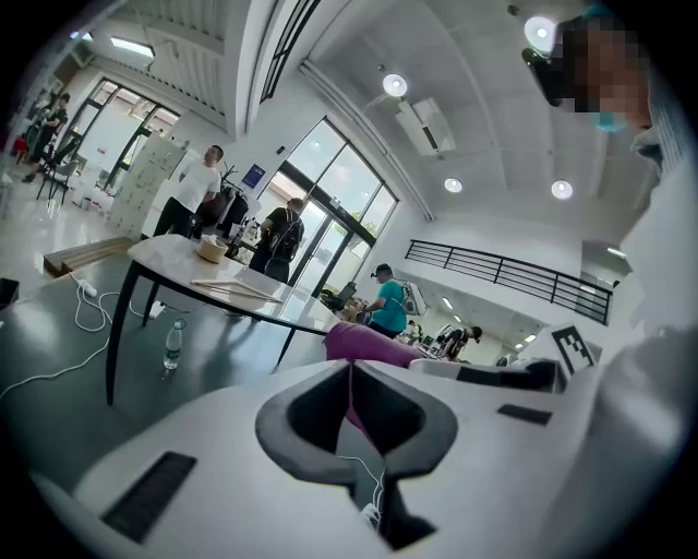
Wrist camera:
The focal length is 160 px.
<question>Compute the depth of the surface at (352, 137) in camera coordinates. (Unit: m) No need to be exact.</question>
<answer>3.63</answer>
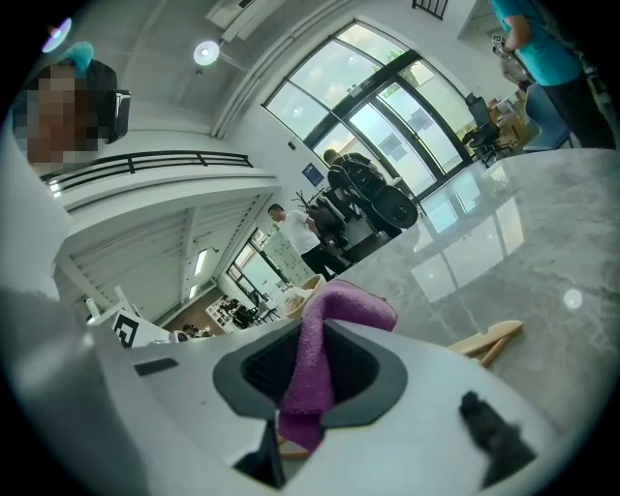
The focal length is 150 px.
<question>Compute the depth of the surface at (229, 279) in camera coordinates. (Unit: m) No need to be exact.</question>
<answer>4.89</answer>
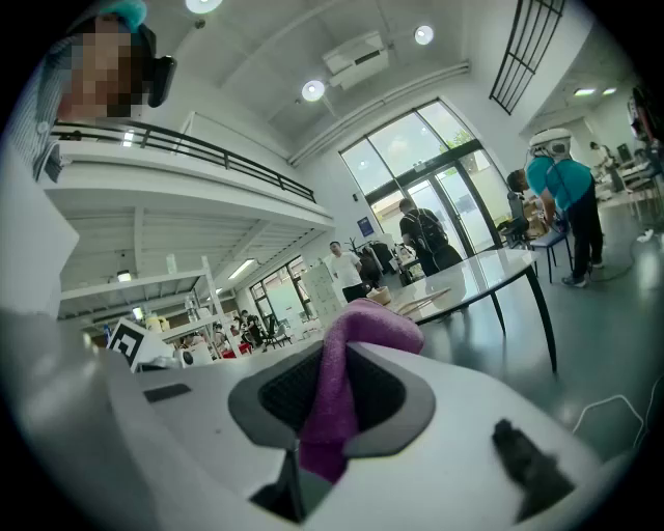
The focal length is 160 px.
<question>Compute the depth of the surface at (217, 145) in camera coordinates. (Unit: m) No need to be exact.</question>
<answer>1.98</answer>
